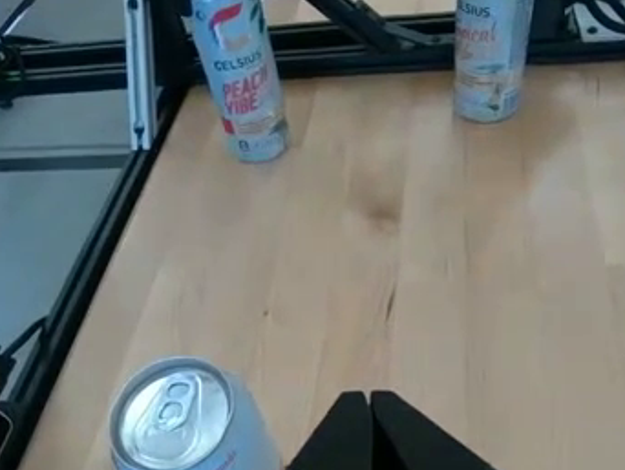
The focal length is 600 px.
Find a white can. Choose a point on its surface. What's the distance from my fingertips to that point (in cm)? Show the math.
Where the fingertips would meet: at (367, 418), depth: about 10.9 cm
White can: at (485, 50), depth: about 46.1 cm
Ahead = object depth - fingertip depth = 46.1 - 10.9 = 35.2 cm
Right of the fingertips: about 12.6 cm
Down from the fingertips: about -22.5 cm
Straight-line distance = sqrt(ahead^2 + right^2 + down^2) = sqrt(35.2^2 + 12.6^2 + (-22.5)^2) = 43.6 cm
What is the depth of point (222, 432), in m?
0.239
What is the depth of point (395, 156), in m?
0.509
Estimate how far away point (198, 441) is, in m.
0.237
